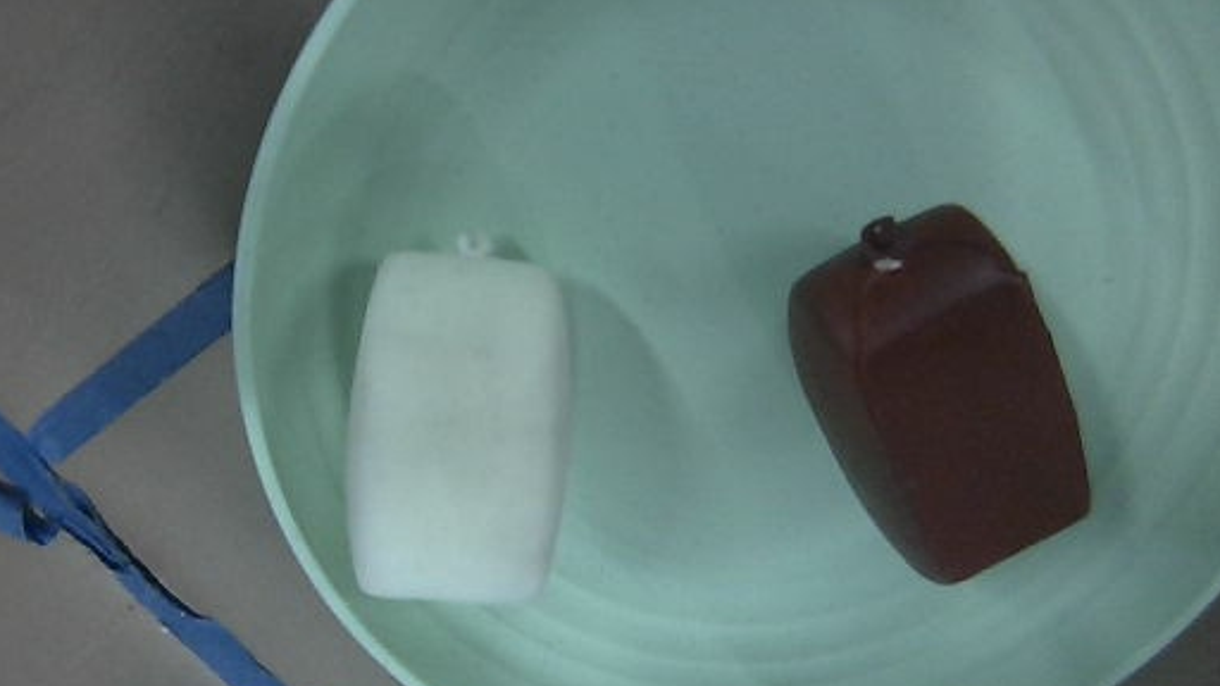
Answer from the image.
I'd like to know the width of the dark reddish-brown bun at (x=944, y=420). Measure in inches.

Roughly 1.6 inches.

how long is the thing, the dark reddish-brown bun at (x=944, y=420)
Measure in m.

Around 0.061 metres long.

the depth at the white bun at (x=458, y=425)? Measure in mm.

Close to 179 millimetres.

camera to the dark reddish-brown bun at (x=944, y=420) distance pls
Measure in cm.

Its depth is about 17.7 centimetres.

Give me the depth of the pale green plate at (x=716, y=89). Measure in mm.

Somewhere near 198 millimetres.

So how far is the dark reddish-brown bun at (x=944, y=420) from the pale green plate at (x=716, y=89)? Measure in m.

Close to 0.071 metres.

